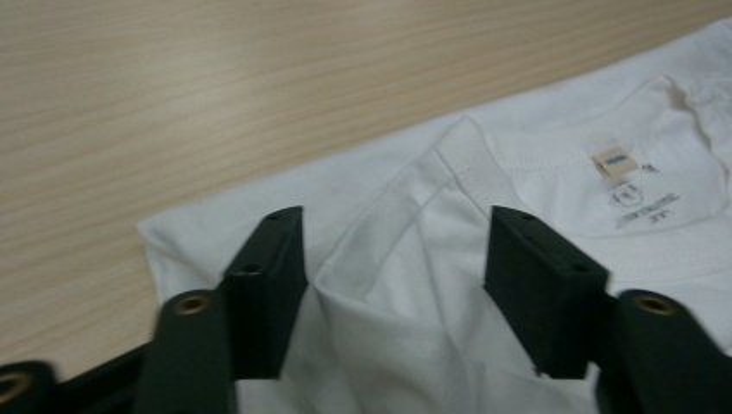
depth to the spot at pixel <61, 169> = 145 millimetres.
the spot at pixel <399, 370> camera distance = 84 millimetres.
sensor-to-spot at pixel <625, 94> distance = 184 millimetres.
